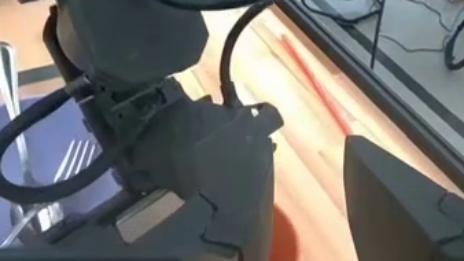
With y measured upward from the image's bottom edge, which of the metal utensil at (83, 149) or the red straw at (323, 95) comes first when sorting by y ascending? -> the metal utensil
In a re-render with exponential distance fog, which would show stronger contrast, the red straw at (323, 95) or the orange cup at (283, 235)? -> the orange cup
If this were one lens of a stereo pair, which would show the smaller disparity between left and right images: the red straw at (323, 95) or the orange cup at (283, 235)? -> the red straw
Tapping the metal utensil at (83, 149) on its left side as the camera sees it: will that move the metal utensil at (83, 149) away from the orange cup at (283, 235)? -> no
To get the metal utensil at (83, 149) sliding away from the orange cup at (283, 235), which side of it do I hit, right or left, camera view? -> right
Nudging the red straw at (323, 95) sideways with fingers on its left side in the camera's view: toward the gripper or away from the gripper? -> away from the gripper
